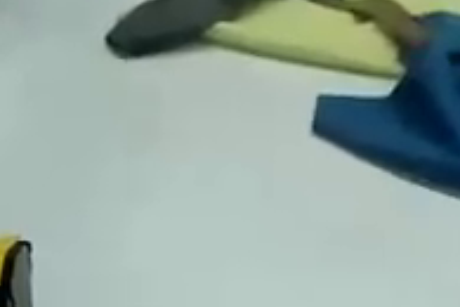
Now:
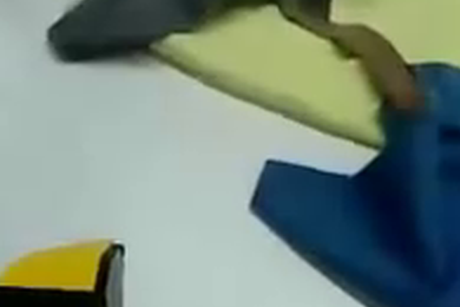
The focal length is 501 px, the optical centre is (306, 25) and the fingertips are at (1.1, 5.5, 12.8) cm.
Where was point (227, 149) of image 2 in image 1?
[282, 97]
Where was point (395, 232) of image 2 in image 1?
[426, 126]
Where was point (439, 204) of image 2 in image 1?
[457, 102]
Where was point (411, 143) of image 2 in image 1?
[427, 67]
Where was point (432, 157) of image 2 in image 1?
[446, 72]
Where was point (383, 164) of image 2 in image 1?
[408, 83]
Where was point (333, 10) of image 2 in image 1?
out of view
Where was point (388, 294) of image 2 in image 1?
[429, 170]
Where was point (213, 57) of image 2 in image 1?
[257, 34]
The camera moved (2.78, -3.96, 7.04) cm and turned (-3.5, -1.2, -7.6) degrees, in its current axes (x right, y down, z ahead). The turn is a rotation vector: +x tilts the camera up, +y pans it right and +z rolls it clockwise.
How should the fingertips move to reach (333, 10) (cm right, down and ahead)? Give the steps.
In image 1: out of view, so can't triangulate
Depth by eye ≈ 34.9 cm
Right of the camera = (x − centre x) × depth ÷ focal length = (333 − 306) × 34.9 ÷ 501 = 1.9 cm
Down from the camera = (y − centre y) × depth ÷ focal length = (10 − 25) × 34.9 ÷ 501 = -1.0 cm
From the fingertips = (right, down, depth) − fingertips = (1.9, -1.0, 34.9) − (1.1, 5.5, 12.8) = (0.8, -6.5, 22.1) cm
Between the fingers? no
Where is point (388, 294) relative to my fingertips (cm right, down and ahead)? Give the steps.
In image 1: (429, 170)
Lens distortion: too large to triangulate
Depth by eye ≈ 17.7 cm
Right of the camera ≈ 3.2 cm
Down from the camera ≈ 10.7 cm
From the fingertips = (right, down, depth) − fingertips = (3.2, 10.7, 17.7) − (1.1, 5.5, 12.8) = (2.1, 5.2, 4.9) cm
Between the fingers? no
